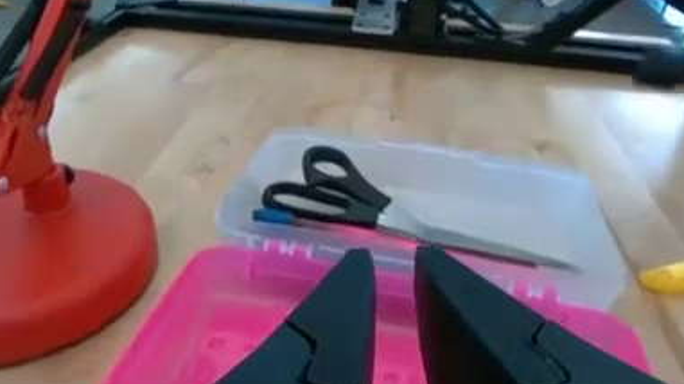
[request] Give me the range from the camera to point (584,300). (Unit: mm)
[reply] 288 millimeters.
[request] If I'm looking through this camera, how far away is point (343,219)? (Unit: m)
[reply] 0.354 meters.
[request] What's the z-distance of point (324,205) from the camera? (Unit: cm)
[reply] 37.1 centimeters.
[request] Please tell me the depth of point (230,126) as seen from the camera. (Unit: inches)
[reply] 19.3 inches.
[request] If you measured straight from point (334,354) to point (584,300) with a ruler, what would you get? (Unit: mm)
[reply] 253 millimeters.
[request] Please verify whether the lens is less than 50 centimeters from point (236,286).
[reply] Yes.
